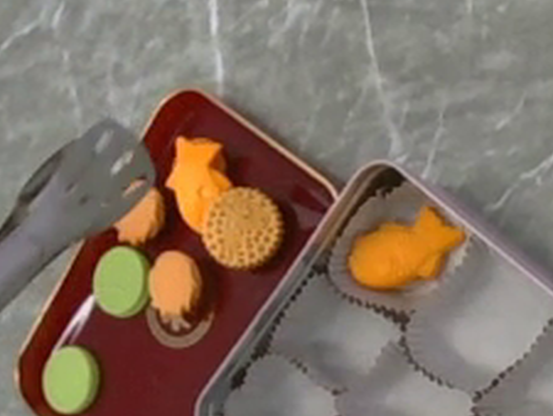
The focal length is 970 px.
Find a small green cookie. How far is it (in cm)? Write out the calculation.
Position in the image: (72, 375)
Opposite edges: (71, 345), (71, 414)
Apparent span = 414 − 345 = 69 px
Actual span ≈ 4.5 cm
Depth = focal length × actual span ÷ apparent span = 970 × 4.5 ÷ 69 = 63.3 cm
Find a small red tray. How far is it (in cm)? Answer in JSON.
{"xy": [143, 412], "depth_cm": 61.3}
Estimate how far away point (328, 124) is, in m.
0.572
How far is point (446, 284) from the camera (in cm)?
50.3
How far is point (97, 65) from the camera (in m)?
0.665
